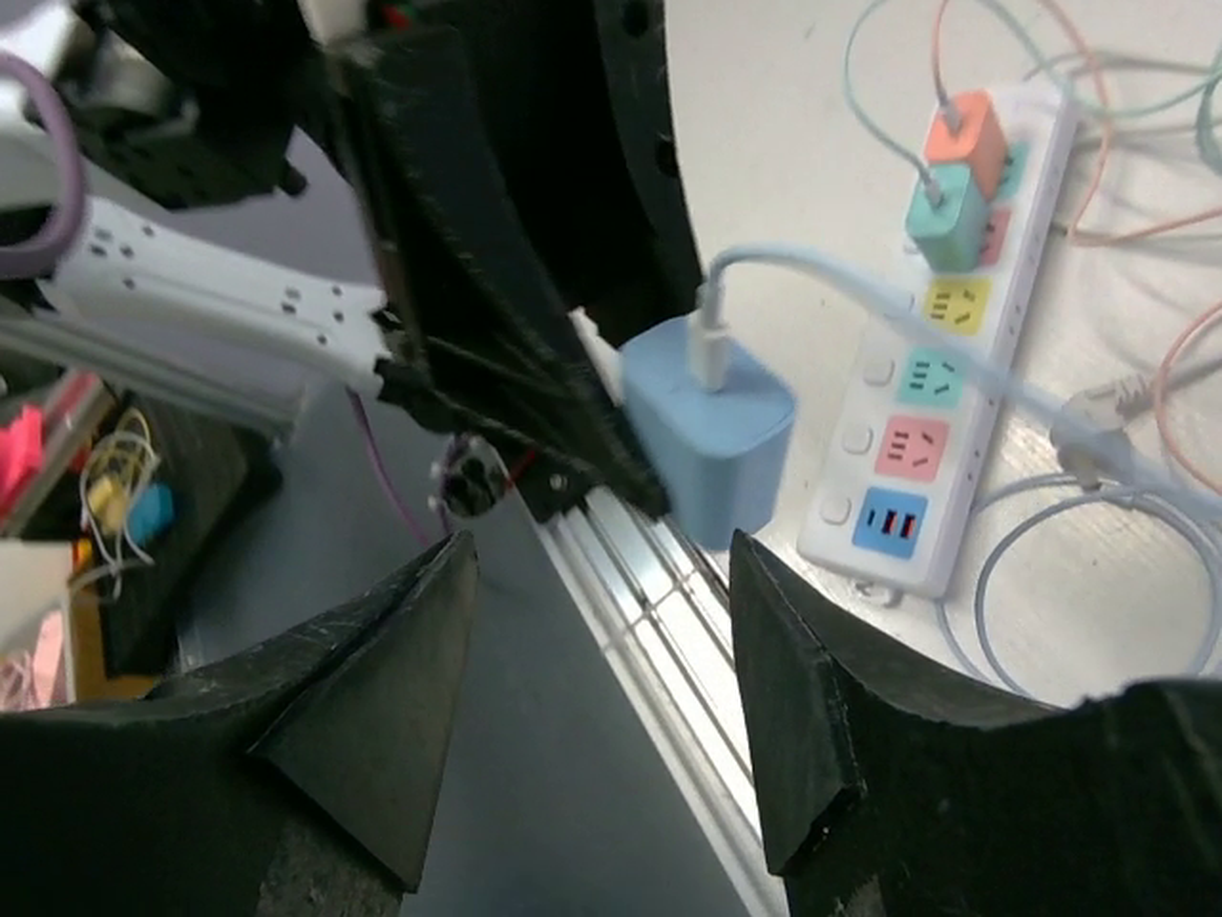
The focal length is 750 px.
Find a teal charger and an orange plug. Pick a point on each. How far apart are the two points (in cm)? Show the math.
Teal charger: pixel (715, 444), depth ≈ 16.5 cm
Orange plug: pixel (978, 144), depth ≈ 39.1 cm
Difference in the image plane ≈ 23.1 cm
Depth difference = 39.1 - 16.5 = 22.6 cm
Straight-line distance = √(difference in the image plane² + depth difference²) = √(23.1² + 22.6²) = 32.3 cm
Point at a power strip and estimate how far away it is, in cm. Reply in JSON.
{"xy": [888, 514], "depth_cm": 40.1}
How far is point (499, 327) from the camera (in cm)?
19.5
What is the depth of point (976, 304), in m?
0.405
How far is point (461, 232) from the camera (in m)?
0.168
